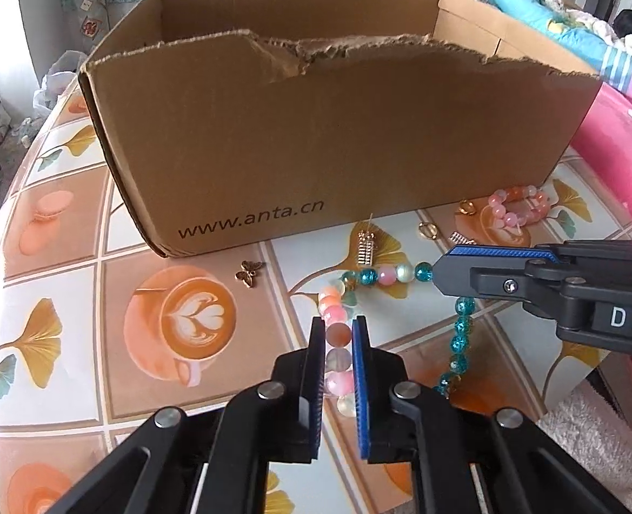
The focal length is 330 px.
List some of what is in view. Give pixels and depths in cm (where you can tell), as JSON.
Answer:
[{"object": "cardboard box", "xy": [337, 145], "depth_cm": 14.6}, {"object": "beaded necklace", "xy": [393, 274]}, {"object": "table", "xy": [66, 280], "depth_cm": 15.8}]

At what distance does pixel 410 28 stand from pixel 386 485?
1.347ft

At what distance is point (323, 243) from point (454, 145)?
3.71 inches

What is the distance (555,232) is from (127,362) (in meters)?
0.289

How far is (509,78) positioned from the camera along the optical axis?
133 millimetres

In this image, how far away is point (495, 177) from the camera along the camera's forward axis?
20.5 centimetres

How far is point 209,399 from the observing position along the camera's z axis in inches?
5.19

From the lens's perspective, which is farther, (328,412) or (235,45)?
(328,412)

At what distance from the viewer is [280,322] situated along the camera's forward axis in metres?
0.157

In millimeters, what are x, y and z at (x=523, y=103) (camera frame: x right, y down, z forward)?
(120, -89, 151)

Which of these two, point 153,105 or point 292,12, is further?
point 292,12

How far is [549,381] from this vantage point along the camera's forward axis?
0.455ft

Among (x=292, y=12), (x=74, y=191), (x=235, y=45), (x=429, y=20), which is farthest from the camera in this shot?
(x=429, y=20)

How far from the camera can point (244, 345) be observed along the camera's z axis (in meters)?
0.149

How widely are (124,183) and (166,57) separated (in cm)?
6.1

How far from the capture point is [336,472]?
0.384 feet

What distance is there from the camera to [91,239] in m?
0.177

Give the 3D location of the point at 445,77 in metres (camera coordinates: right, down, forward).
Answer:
(0.058, -0.082, 0.128)
